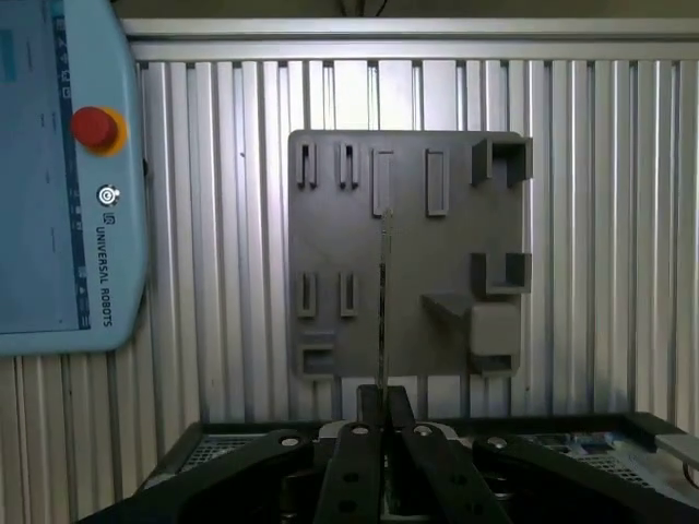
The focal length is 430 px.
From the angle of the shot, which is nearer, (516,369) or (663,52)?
(516,369)

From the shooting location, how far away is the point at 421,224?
0.378 m

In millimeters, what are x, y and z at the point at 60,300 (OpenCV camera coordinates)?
(-231, 27, 341)

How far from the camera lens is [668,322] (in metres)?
0.402

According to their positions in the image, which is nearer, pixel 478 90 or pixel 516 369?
pixel 516 369

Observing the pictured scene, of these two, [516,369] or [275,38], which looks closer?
[516,369]

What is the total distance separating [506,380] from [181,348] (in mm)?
296

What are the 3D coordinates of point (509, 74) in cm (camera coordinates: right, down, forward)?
(14.5, -17.4, 38.5)

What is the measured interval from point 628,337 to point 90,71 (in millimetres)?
516

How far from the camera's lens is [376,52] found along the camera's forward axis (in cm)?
37.8

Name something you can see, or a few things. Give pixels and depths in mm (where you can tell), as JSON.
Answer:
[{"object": "teach pendant", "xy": [66, 176], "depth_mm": 335}, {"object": "ram", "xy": [382, 284]}, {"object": "fixture plate", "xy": [329, 241], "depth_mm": 376}]

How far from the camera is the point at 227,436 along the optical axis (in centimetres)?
37.6

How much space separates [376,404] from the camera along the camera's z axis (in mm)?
133

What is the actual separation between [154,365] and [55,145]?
197 mm

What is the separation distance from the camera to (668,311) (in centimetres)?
40.2

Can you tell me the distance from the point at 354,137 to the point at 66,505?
41.5 centimetres

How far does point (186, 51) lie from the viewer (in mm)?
371

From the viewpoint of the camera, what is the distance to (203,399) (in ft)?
1.261
